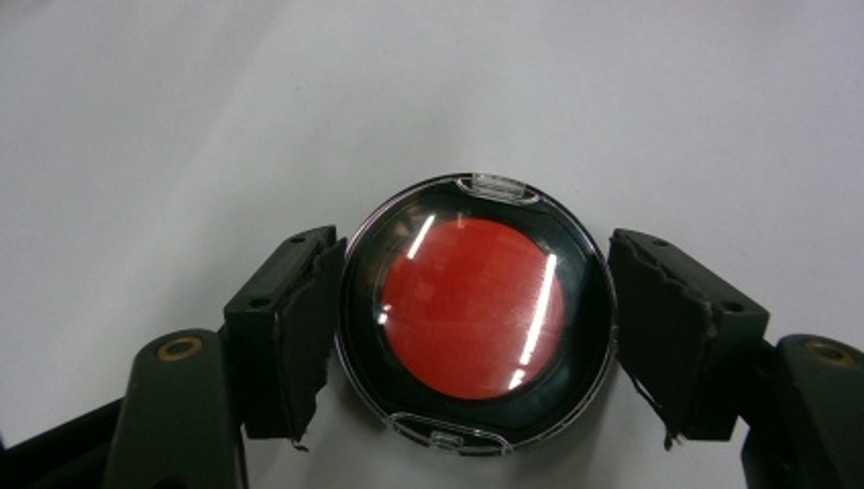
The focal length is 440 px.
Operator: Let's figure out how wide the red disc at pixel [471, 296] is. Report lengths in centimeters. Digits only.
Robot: 4.0
